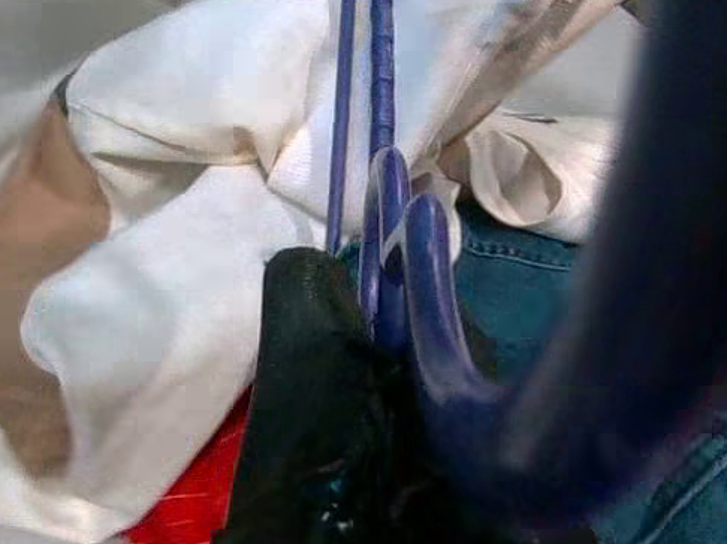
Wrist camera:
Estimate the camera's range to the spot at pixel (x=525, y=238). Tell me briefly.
Estimated at 29.9 cm.
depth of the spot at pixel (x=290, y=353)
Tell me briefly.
7.0 cm.
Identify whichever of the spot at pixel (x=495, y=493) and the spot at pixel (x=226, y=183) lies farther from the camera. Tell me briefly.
The spot at pixel (x=226, y=183) is farther.
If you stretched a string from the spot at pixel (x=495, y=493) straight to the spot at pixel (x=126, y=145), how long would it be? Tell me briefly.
Just about 16.9 cm.
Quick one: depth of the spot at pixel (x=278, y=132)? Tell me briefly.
That's 18.2 cm.
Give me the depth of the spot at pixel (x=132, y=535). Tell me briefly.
19.1 cm from the camera.
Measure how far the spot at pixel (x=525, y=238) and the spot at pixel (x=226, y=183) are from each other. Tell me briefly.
My estimate is 16.5 cm.
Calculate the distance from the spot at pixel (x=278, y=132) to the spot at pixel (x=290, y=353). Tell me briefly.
About 12.4 cm.
